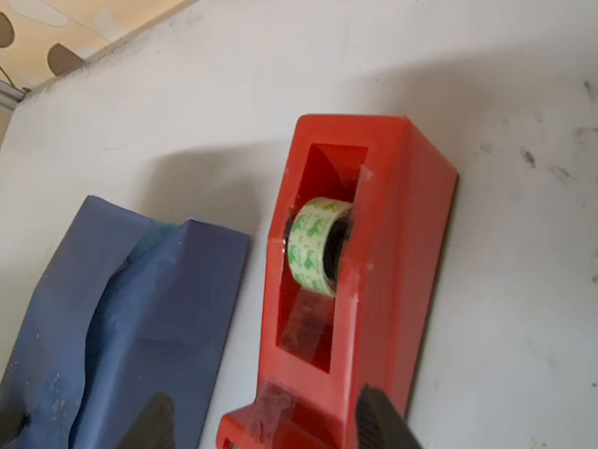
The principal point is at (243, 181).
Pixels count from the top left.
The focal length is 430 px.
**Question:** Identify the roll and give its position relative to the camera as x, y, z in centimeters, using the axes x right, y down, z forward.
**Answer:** (2.4, 2.4, 17.2)

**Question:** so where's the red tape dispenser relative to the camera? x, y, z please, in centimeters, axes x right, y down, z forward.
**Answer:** (4.4, 0.5, 17.4)

